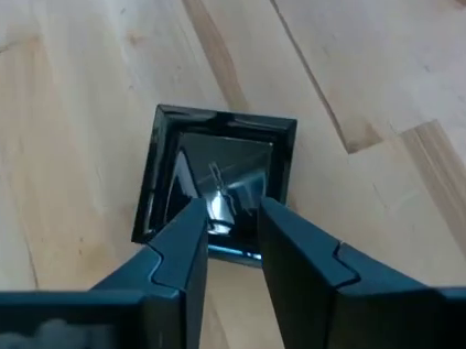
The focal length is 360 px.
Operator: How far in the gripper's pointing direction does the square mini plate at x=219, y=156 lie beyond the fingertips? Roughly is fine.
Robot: approx. 6 cm
